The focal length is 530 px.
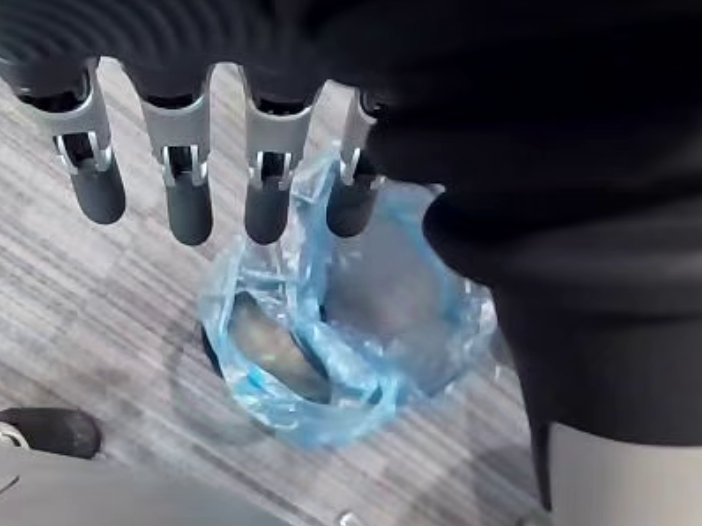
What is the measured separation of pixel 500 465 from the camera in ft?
2.677

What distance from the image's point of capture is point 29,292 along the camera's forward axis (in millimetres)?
532

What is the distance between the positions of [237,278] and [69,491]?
0.996 ft

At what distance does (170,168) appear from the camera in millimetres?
144

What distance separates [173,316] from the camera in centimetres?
60.7

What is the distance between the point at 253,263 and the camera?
414mm

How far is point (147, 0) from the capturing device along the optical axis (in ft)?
0.210

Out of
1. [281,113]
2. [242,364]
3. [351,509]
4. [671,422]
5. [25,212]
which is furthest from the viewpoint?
[351,509]

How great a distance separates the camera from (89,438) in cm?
51.6

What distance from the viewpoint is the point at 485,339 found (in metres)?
0.516

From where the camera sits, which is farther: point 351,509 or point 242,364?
point 351,509

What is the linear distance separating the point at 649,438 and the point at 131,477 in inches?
4.01

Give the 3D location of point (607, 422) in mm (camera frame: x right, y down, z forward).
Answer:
(30, 19, 66)

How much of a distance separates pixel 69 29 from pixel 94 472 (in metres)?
0.098

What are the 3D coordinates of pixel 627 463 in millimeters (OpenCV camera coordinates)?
(34, 25, 68)

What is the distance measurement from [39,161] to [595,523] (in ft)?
2.101

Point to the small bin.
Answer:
[346, 323]

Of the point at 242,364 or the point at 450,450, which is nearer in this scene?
the point at 242,364
